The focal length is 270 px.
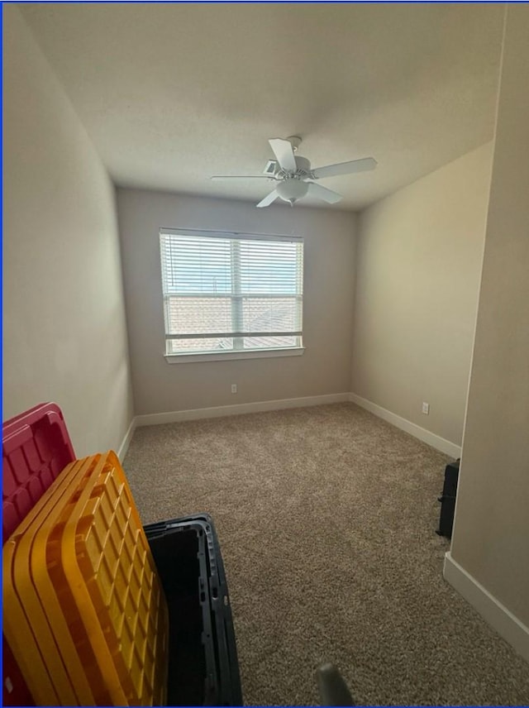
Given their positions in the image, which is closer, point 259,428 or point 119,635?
point 119,635

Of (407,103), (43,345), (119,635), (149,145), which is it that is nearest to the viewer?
(119,635)

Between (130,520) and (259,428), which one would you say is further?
(259,428)

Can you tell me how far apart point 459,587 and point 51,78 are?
327 centimetres

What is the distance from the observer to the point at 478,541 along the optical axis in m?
1.25

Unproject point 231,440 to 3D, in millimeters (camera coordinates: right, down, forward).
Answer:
(-344, 910, 2895)

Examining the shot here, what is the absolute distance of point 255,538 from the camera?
5.42 ft

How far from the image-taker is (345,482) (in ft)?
7.13

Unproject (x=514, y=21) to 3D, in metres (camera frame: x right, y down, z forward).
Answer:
(0.92, -1.22, 1.01)

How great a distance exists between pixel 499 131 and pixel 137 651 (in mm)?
2128

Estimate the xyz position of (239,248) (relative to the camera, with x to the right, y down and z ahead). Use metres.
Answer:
(-0.31, -1.30, 3.39)

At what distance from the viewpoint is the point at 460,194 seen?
238 cm

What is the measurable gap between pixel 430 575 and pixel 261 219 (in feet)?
11.6

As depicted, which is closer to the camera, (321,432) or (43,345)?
(43,345)

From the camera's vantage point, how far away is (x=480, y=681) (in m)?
1.01

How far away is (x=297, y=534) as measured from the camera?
168 centimetres

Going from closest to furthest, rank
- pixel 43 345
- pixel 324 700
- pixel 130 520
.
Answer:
pixel 324 700
pixel 130 520
pixel 43 345

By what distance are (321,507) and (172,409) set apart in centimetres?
215

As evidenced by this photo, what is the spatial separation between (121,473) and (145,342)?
2417mm

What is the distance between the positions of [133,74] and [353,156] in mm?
1675

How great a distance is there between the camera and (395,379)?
128 inches

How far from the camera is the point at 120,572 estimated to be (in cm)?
77

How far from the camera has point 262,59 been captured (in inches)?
54.4
